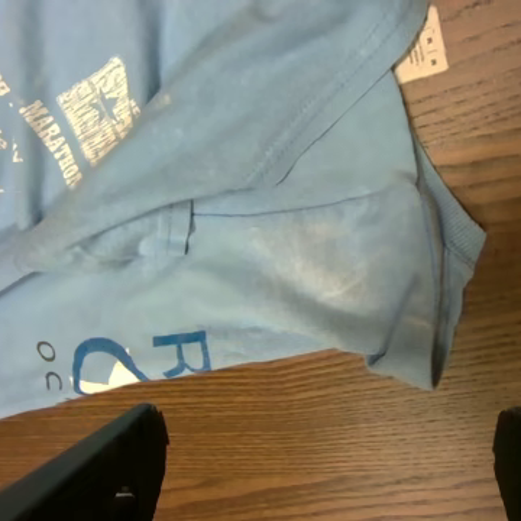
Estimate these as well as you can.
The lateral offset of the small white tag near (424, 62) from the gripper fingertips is 4 cm right.
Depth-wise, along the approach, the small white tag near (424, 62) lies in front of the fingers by 14 cm.
